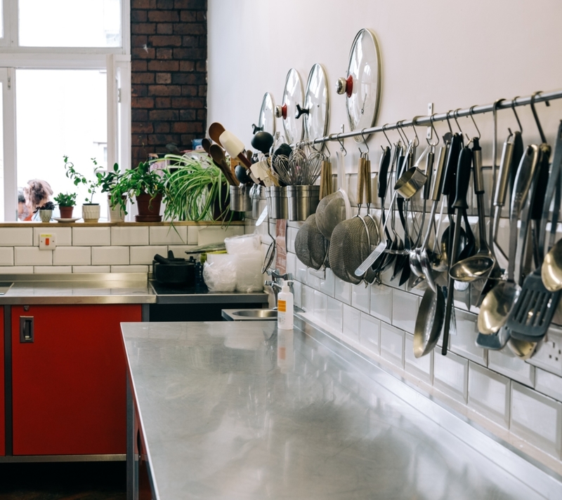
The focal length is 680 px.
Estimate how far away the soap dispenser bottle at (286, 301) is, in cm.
243.0
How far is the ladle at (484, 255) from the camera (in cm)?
124.9
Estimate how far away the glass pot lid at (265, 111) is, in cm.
313.1
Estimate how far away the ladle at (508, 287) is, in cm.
113.2
